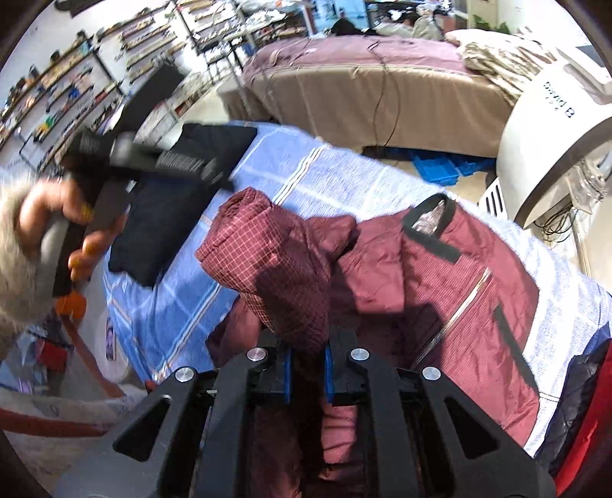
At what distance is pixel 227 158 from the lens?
1.781 ft

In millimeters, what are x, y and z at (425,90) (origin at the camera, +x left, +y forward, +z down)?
(-480, 697, -646)

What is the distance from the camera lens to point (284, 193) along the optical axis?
1.569ft

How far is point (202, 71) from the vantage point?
2.680 m

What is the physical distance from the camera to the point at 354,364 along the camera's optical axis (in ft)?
0.248

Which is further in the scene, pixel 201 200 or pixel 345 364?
pixel 201 200

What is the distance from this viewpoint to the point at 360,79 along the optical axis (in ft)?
2.486

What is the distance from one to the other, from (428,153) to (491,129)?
428 mm

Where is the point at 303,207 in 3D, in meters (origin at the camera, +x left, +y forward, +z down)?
(0.004, 0.451, -0.084)

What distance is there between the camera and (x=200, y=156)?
544 mm

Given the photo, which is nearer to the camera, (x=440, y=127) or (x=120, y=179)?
(x=120, y=179)

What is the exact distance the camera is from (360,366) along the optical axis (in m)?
0.074

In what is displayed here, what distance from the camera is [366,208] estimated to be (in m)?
0.413

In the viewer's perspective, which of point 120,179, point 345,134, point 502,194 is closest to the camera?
point 120,179

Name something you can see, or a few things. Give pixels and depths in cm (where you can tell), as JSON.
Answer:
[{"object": "beige bed", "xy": [367, 84], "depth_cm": 76.9}, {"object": "white machine", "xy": [551, 126]}]

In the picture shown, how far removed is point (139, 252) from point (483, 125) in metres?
1.317

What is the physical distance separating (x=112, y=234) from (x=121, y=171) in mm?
46

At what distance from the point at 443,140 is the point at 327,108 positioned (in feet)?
1.837
